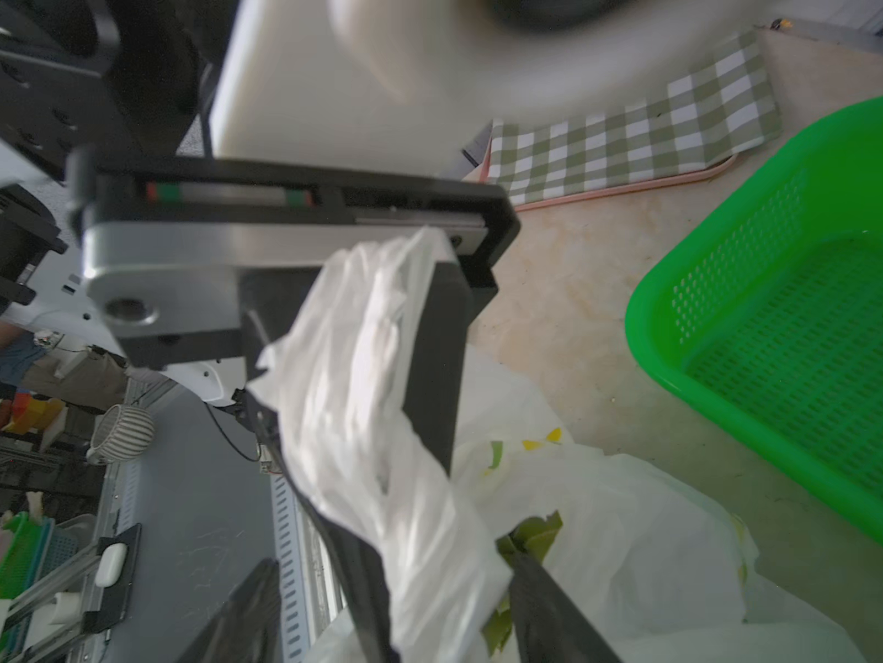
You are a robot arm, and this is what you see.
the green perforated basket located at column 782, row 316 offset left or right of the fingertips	32.3 cm right
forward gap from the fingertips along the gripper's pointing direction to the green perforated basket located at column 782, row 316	23.4 cm
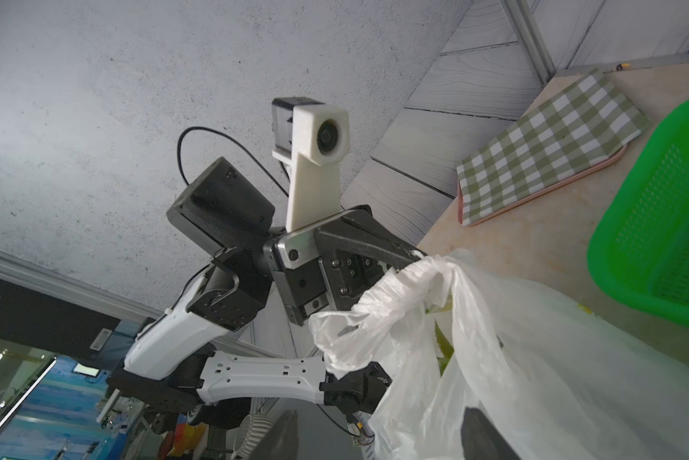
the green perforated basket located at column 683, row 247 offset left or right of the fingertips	35.2 cm right
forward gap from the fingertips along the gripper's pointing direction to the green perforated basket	23.3 cm
